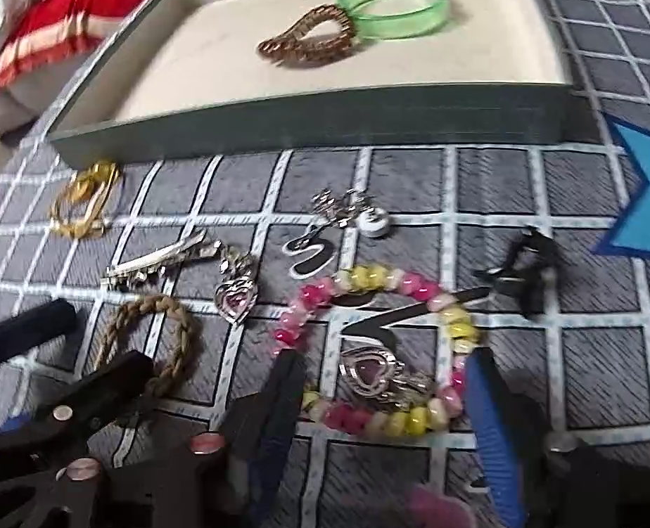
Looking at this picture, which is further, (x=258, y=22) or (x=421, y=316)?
(x=258, y=22)

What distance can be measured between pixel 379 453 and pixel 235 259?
9.6 cm

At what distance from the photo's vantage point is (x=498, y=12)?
0.24 metres

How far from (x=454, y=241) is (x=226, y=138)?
4.75 inches

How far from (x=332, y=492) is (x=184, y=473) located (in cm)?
7.1

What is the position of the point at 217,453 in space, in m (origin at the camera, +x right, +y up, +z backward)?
(-0.022, -0.036, -0.076)

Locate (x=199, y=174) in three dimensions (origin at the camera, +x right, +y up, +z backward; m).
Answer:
(-0.065, 0.045, -0.213)

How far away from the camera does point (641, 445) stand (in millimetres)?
106

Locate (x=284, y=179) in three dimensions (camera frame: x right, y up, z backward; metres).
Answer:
(-0.019, 0.039, -0.197)

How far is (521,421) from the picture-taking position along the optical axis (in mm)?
77

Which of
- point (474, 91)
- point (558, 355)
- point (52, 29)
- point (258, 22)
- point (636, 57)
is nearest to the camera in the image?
point (558, 355)

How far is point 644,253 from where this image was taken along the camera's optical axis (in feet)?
0.45

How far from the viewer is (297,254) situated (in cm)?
17.5

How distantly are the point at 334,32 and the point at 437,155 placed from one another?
0.13m

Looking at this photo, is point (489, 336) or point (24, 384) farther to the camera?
point (24, 384)

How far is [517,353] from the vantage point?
133mm

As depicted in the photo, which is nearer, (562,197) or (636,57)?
(562,197)

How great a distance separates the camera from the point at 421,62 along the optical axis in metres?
0.22

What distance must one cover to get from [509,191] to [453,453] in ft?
0.35

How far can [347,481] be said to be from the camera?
0.417ft

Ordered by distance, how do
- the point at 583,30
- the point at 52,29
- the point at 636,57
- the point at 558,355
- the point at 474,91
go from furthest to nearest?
the point at 52,29 > the point at 583,30 > the point at 636,57 > the point at 474,91 > the point at 558,355

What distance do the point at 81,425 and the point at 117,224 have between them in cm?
12.3

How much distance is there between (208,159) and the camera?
0.22m
